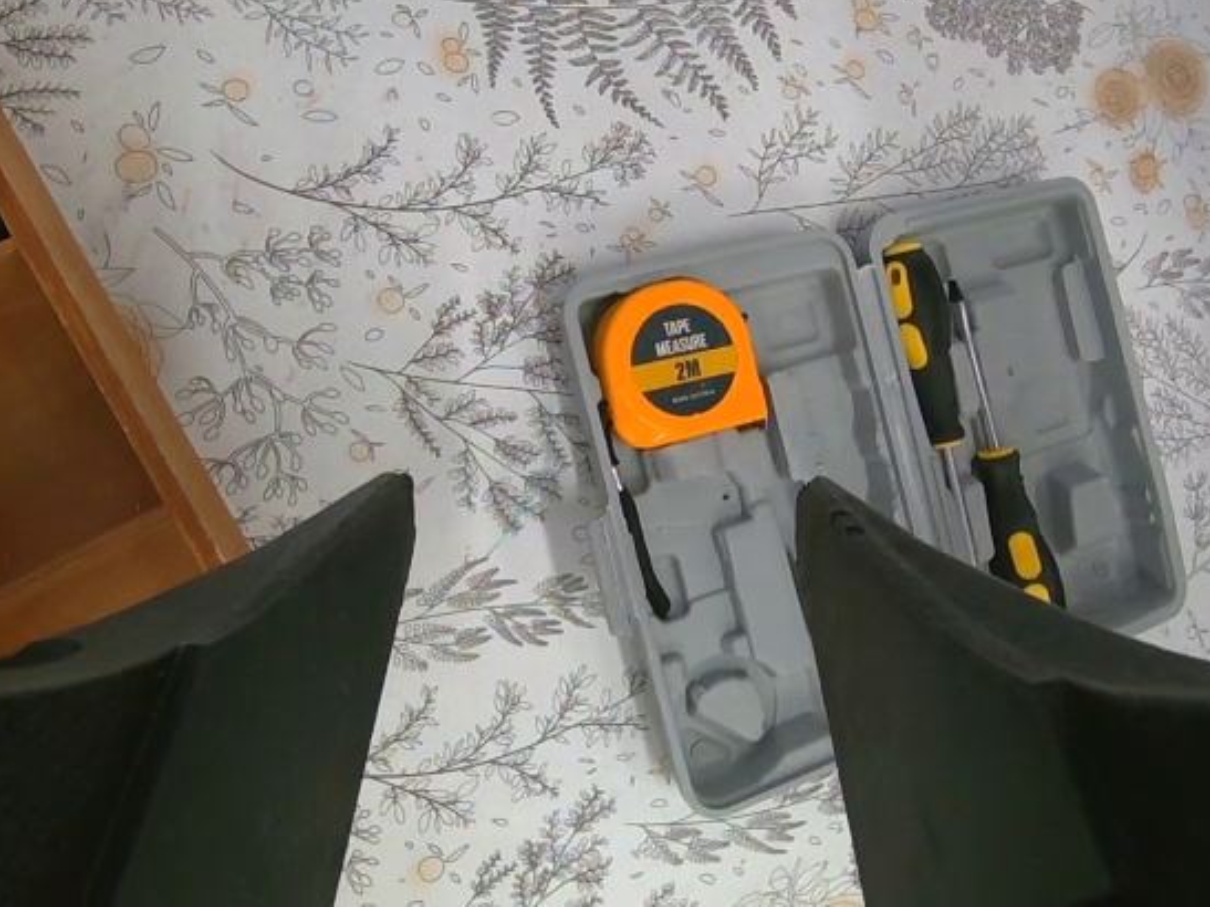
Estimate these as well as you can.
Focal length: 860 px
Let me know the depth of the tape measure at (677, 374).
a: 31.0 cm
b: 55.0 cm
a
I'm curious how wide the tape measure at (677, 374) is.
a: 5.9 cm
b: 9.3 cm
a
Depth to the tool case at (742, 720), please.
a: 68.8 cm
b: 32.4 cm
b
